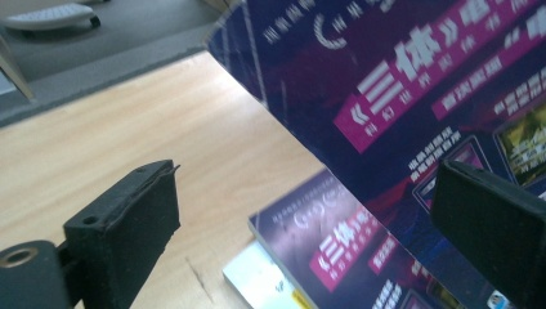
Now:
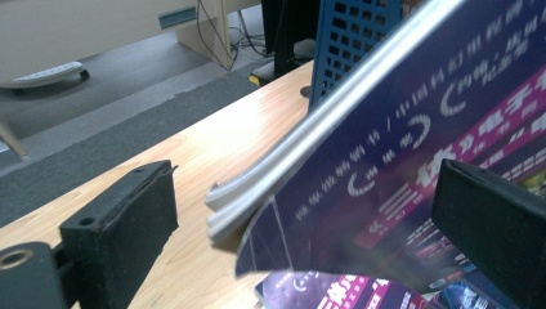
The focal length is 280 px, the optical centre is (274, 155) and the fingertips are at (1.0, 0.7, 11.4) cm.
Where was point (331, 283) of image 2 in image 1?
[338, 223]
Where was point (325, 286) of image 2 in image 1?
[330, 224]
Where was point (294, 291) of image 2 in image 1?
[294, 227]
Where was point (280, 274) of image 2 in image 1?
[279, 207]
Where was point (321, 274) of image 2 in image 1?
[327, 212]
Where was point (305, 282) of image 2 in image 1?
[308, 219]
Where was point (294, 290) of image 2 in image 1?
[294, 226]
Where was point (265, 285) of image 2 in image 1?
[260, 215]
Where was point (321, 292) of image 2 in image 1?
[325, 230]
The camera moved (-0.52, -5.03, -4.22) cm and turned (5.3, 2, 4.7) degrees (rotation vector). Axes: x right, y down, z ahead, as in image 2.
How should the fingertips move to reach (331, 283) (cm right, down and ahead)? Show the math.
In image 1: (338, 223)
Lens distortion: small
With the camera's turn undone = (338, 223) rotated by (-5.3, -2, -4.7) degrees = (336, 245)
Disparity in y = 245 - 283 = -38 px
Pixels from centre = 245 - 155 = 90 px
Depth = (focal length * move down - pixels from centre * move ahead) / disparity = (280 * (-5.03) - 90 * (-4.22)) / (-38) = (-1408.4 - (-379.8)) / (-38) = -1028.6 / (-38) = 27.1 cm
Right of the camera ~ 5.6 cm
Down from the camera ~ 12.6 cm
From the fingertips = (right, down, depth) - fingertips = (5.6, 12.6, 27.1) - (1.0, 0.7, 11.4) = (4.6, 11.9, 15.7) cm
Between the fingers? no
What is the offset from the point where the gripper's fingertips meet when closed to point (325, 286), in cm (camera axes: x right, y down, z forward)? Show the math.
In image 1: (330, 224)
Lens distortion: small
With the camera's turn undone = (330, 224) rotated by (-5.3, -2, -4.7) degrees = (328, 247)
Disparity in y = 247 - 286 = -39 px
Pixels from centre = 247 - 155 = 92 px
Depth = (focal length * move down - pixels from centre * move ahead) / disparity = (280 * (-5.03) - 92 * (-4.22)) / (-39) = (-1408.4 - (-388.24)) / (-39) = -1020.16 / (-39) = 26.2 cm
Right of the camera = (x - centre x) * depth / focal length = (325 - 274) * 26.2 / 280 = 4.8 cm
Down from the camera = (y - centre y) * depth / focal length = (286 - 155) * 26.2 / 280 = 12.3 cm
From the fingertips = (right, down, depth) - fingertips = (4.8, 12.3, 26.2) - (1.0, 0.7, 11.4) = (3.8, 11.6, 14.8) cm
Between the fingers? no
